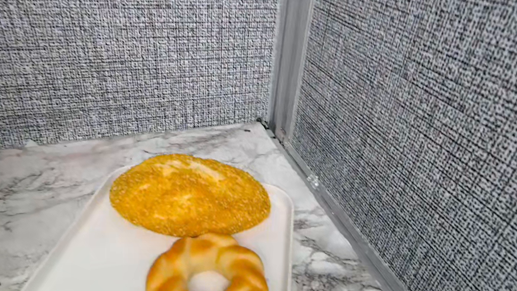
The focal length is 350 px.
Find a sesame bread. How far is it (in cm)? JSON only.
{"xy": [187, 201], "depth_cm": 33.5}
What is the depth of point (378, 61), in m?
0.402
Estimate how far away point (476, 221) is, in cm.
30.7
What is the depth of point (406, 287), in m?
0.391
